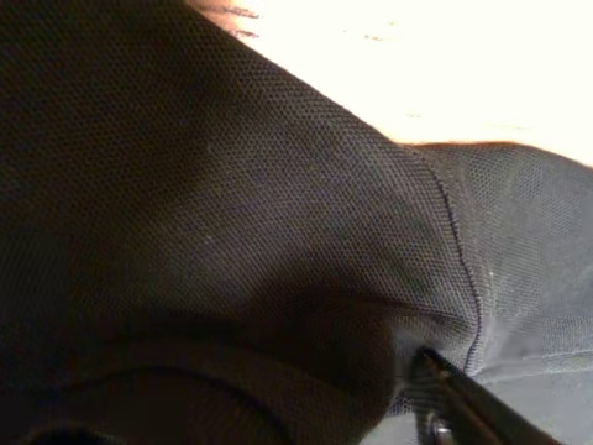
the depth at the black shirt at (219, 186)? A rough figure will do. around 0.08 m
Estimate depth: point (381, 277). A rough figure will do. around 0.09 m
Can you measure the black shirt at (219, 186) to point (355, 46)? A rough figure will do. around 0.04 m
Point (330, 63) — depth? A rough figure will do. around 0.08 m
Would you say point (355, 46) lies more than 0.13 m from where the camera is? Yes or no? no
